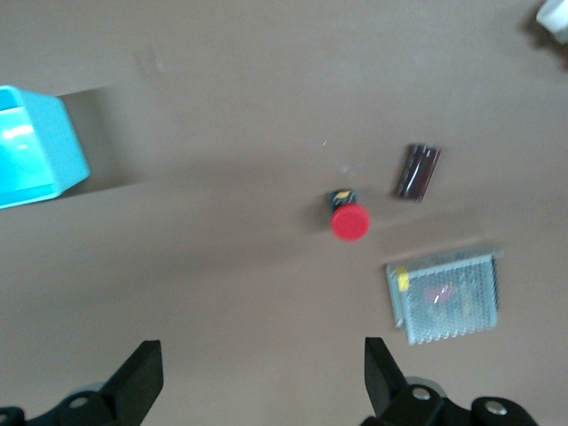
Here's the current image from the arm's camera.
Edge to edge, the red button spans 4 centimeters.
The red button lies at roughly 34 centimeters from the camera.
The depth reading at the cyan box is 40 centimeters.
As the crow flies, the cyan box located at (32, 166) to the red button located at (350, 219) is 38 centimeters.
